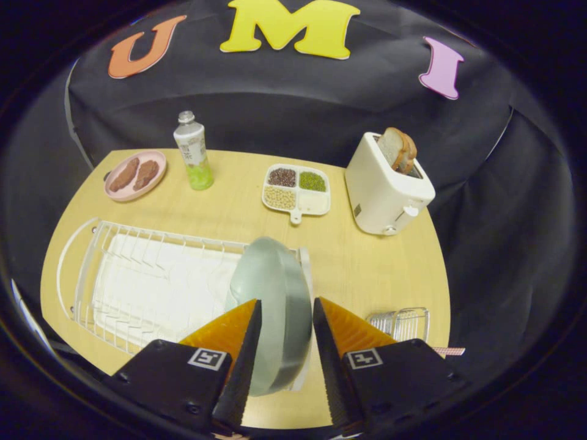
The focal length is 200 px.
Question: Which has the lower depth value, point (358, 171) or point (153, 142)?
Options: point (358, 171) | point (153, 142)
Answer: point (358, 171)

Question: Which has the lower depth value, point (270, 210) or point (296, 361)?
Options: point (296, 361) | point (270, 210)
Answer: point (296, 361)

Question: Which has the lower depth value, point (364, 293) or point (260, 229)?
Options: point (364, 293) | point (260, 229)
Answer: point (364, 293)

